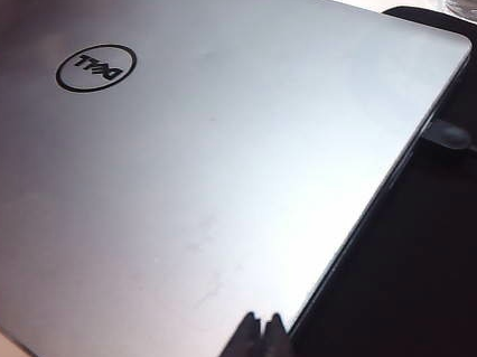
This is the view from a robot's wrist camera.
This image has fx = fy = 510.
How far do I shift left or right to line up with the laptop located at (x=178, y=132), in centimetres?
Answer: Close to 5.3cm to the left.
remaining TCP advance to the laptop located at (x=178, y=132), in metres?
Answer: Around 0.129m forward.
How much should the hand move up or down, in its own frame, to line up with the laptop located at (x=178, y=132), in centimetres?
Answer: Go 3.4cm down.
